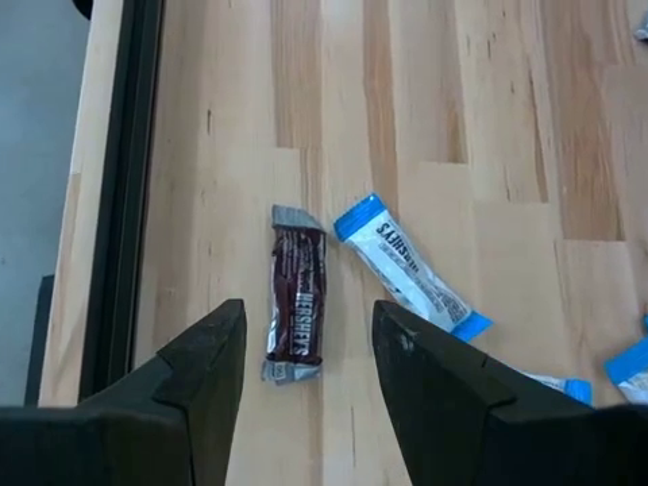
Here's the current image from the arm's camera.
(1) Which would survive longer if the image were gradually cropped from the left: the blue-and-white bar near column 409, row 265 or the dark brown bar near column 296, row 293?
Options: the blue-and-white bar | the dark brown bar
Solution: the blue-and-white bar
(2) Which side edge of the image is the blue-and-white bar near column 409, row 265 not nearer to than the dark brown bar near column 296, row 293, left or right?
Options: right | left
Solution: left
